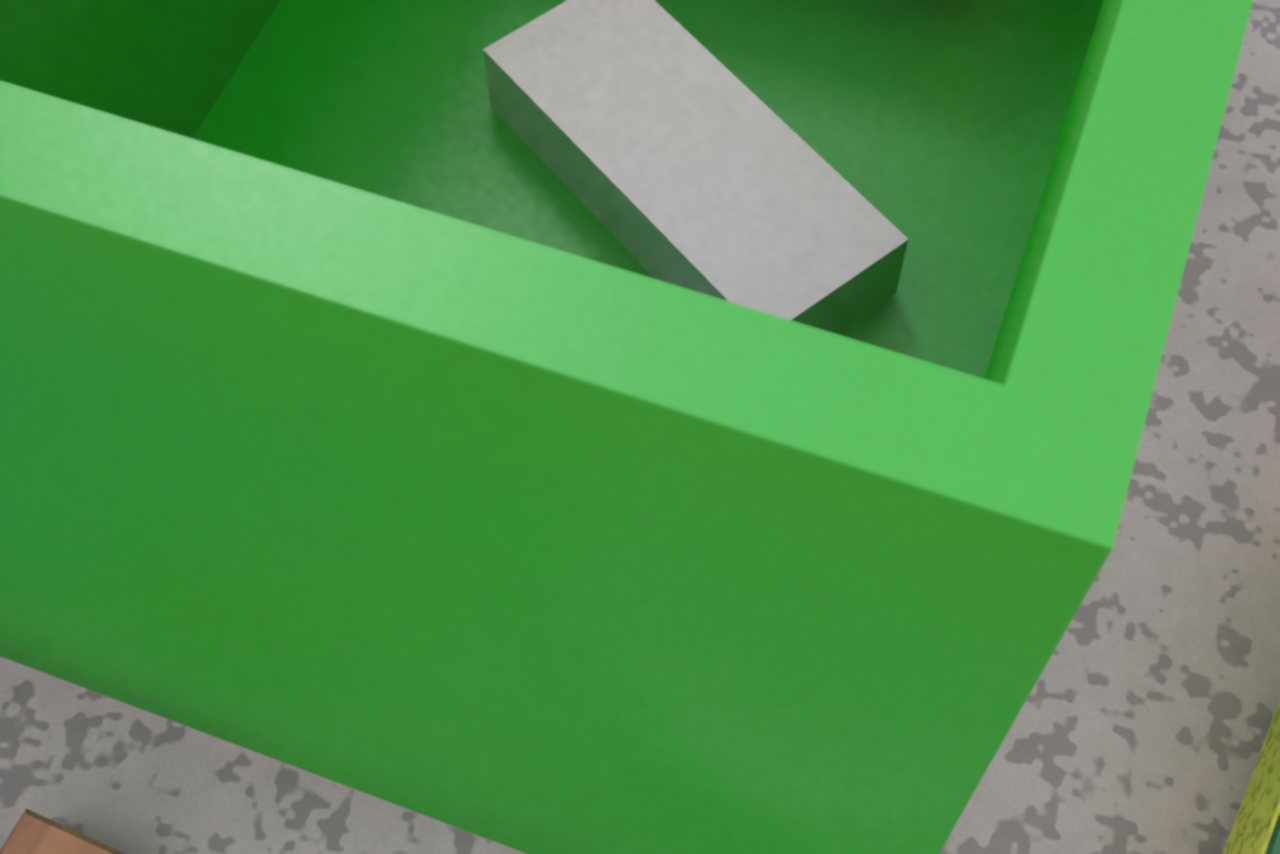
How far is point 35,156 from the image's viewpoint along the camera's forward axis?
0.480ft

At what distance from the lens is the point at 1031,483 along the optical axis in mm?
130

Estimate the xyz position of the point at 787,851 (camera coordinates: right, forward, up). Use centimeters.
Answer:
(2.0, 22.8, -5.9)

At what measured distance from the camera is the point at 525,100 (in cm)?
34.4

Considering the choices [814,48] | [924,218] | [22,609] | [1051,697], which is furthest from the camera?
[814,48]

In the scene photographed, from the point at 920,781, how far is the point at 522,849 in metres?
0.117

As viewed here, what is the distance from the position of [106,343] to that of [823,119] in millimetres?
226

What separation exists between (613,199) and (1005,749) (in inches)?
5.19

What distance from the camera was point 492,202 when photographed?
0.351 metres

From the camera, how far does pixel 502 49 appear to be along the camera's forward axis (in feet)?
1.140

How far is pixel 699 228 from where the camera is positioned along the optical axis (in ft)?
1.064

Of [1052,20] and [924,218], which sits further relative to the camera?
[1052,20]

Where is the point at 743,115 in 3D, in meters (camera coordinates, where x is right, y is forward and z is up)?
(0.021, 0.338, 0.064)

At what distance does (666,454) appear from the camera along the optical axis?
0.140 m

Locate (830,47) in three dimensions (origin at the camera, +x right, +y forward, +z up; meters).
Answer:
(0.043, 0.371, 0.085)

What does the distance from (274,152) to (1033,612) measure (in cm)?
25.6

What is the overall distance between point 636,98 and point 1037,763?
6.05 inches

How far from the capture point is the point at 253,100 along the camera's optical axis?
0.365 meters

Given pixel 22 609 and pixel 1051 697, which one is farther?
pixel 1051 697

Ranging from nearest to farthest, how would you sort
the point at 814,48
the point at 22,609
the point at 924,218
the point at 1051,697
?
the point at 22,609 → the point at 1051,697 → the point at 924,218 → the point at 814,48

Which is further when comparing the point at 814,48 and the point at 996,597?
the point at 814,48

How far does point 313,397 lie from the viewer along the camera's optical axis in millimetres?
157

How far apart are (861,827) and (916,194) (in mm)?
178
